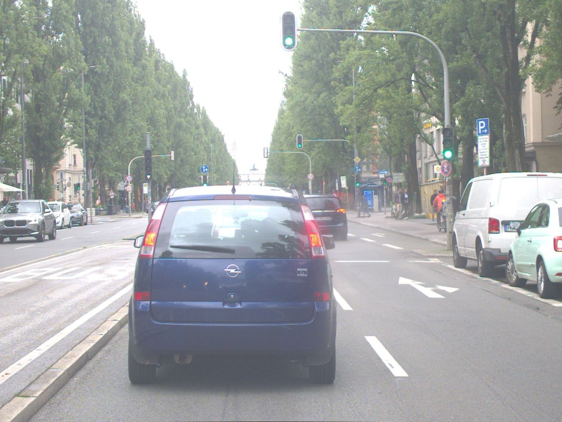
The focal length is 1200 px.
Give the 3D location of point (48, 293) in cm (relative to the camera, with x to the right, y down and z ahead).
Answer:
(-337, 119, 1740)

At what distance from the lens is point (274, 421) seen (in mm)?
8521

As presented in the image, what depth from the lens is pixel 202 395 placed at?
9.21m

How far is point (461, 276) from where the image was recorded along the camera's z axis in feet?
74.0

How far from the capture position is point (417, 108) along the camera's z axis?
61001 millimetres

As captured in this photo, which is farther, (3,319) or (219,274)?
(3,319)

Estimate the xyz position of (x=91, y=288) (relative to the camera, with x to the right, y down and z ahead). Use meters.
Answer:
(-2.92, 1.19, 18.50)

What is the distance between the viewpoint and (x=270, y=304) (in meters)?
8.97

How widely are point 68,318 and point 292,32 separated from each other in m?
18.9

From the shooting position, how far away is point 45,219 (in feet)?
150

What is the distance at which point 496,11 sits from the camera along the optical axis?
50278 millimetres

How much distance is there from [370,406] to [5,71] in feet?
228

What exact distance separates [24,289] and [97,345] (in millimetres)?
6893

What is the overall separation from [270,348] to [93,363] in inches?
94.0

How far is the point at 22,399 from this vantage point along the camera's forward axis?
8401 millimetres

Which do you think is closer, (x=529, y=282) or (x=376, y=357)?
(x=376, y=357)

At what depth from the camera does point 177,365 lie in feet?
30.6

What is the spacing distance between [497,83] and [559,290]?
2766 centimetres

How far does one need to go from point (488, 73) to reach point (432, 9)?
374 cm

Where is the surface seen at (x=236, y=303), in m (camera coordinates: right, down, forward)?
(-0.33, 0.68, 8.96)

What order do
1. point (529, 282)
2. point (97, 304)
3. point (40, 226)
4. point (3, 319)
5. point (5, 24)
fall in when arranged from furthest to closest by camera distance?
1. point (5, 24)
2. point (40, 226)
3. point (529, 282)
4. point (97, 304)
5. point (3, 319)

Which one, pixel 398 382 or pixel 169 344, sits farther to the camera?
pixel 398 382

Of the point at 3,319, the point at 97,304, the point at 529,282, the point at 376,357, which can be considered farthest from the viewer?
the point at 529,282
